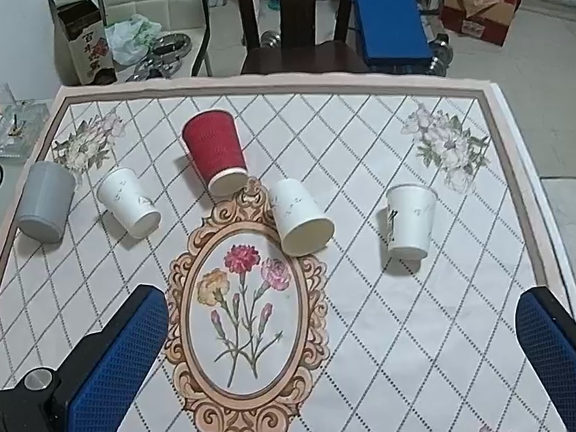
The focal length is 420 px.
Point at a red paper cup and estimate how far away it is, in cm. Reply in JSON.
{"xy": [209, 135], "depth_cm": 59.0}
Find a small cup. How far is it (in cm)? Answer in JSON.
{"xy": [304, 227], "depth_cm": 52.3}
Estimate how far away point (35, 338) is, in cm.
44.3
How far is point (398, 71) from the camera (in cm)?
175.0
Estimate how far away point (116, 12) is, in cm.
132.6
